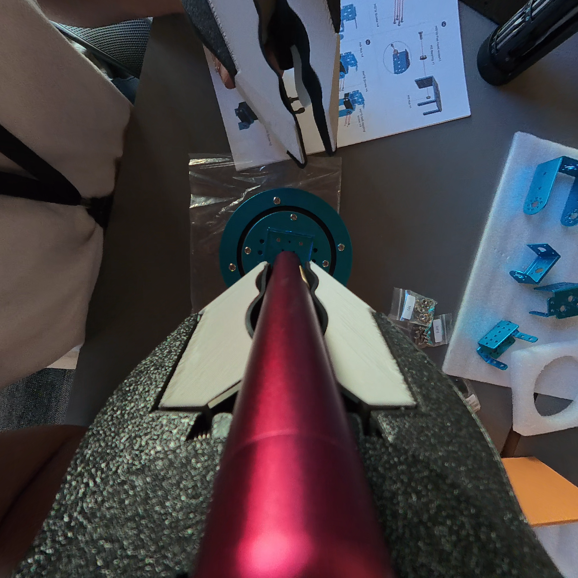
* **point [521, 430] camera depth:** 32.6 cm
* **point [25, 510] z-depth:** 18.4 cm
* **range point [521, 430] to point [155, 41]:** 64.6 cm
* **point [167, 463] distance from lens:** 4.9 cm
